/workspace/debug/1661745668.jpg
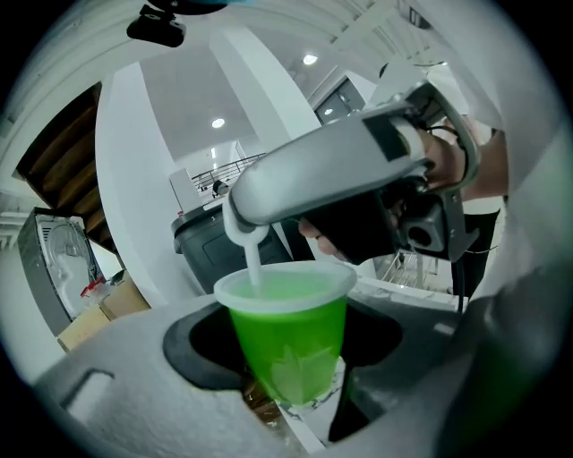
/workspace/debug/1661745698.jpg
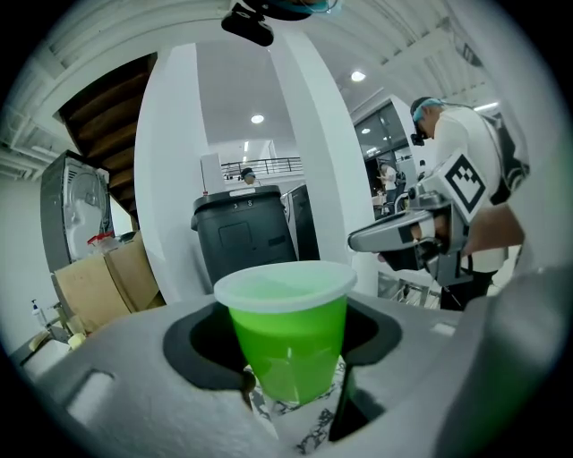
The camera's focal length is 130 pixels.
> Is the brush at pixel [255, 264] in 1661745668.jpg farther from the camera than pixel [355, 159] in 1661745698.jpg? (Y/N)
N
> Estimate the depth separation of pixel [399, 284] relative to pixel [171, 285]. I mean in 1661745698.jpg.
0.531 meters
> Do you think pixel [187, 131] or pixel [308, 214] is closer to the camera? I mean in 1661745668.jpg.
pixel [308, 214]
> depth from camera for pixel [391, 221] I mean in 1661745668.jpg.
0.110 meters
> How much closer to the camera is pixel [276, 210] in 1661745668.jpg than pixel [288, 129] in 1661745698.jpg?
4.585 meters
